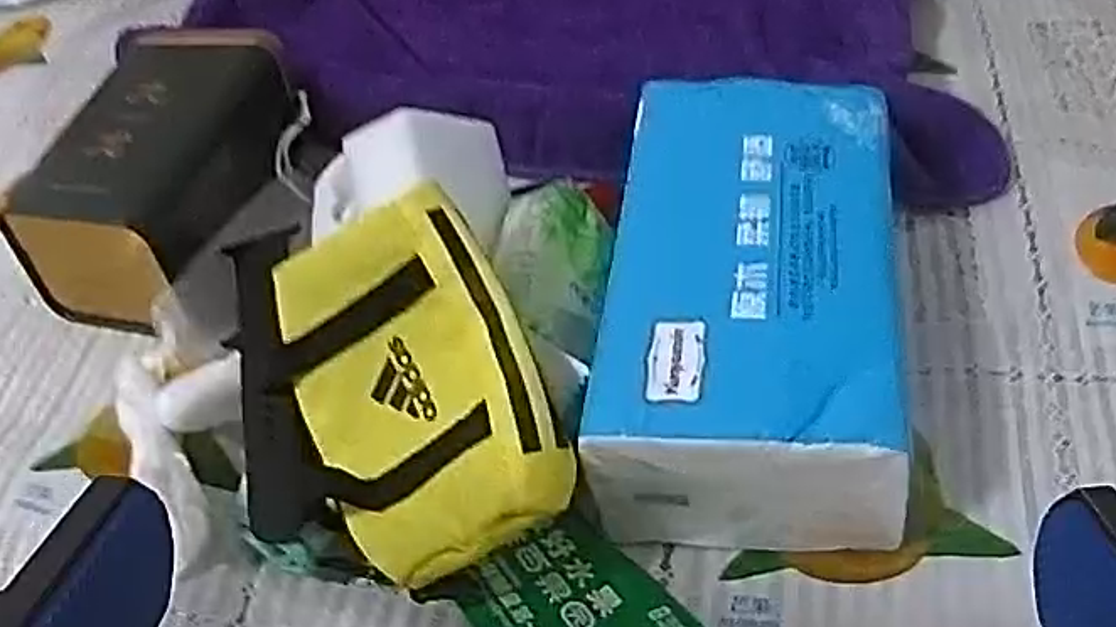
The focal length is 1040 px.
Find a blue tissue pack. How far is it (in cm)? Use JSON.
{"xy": [744, 413], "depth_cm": 26.1}
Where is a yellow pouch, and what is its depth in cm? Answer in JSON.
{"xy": [407, 359], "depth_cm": 28.9}
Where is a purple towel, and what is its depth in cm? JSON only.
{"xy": [528, 2], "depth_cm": 52.1}
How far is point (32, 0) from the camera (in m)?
0.602
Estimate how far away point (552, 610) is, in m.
0.275
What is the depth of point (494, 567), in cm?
28.5
